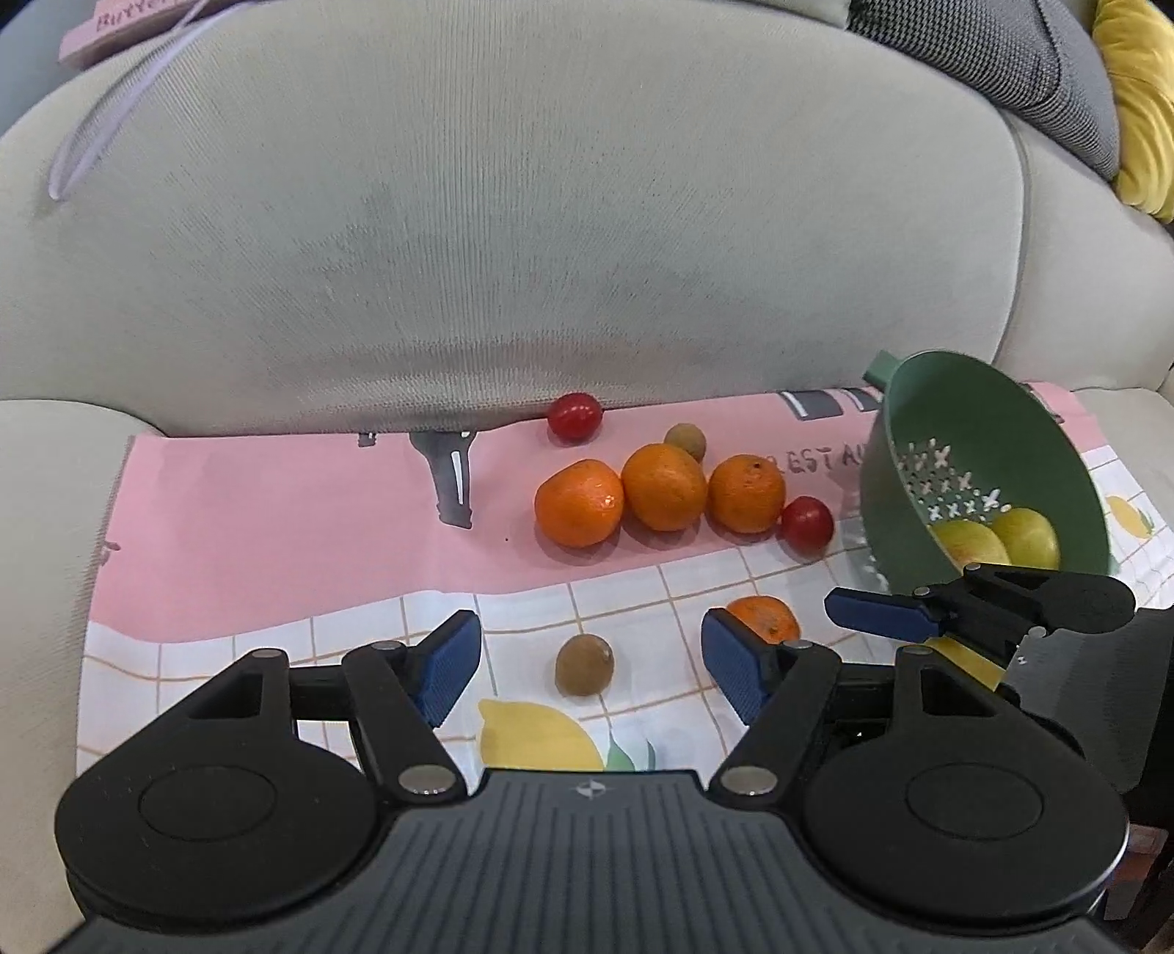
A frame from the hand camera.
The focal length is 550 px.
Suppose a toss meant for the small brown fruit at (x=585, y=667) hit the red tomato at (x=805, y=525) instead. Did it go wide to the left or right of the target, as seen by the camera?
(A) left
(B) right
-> B
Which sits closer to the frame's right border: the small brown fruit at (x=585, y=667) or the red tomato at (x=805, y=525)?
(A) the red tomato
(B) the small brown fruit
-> A
